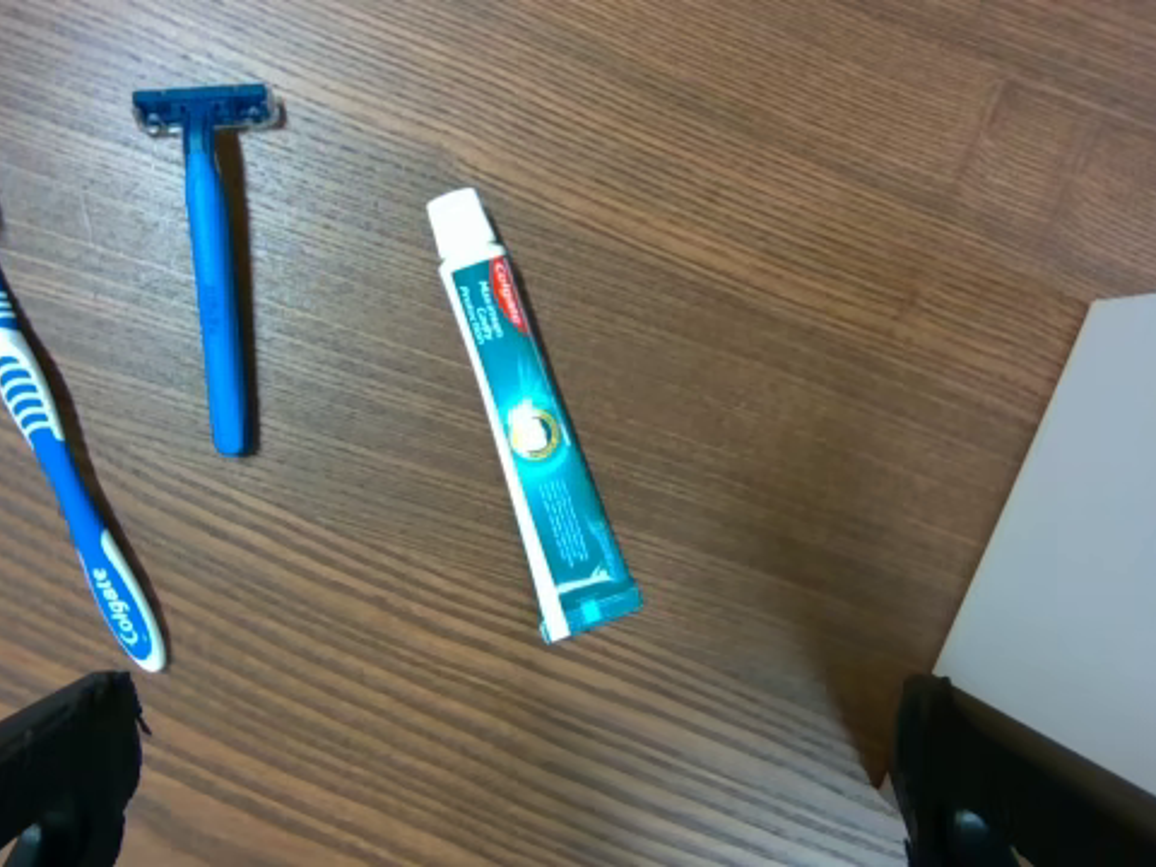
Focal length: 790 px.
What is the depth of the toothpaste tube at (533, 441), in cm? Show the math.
Actual span ≈ 14.3 cm
Edges: (451, 194), (595, 626)
Span in pixels = √((595 − 451)² + (626 − 194)²) = 455 px
Depth = focal length × actual span ÷ span in pixels = 790 × 14.3 ÷ 455 = 24.8 cm
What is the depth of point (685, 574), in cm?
26.1
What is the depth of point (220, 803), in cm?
26.0
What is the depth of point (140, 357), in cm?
24.8
